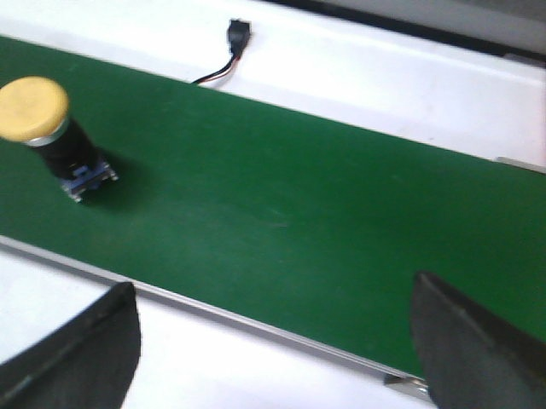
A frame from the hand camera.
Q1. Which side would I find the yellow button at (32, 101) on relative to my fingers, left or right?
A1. left

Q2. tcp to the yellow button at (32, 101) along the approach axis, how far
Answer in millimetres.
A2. 106

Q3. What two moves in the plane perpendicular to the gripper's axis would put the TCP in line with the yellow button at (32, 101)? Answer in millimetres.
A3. 117 left / 41 up

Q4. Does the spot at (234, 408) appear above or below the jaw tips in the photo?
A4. below

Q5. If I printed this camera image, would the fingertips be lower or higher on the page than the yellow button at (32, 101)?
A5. lower

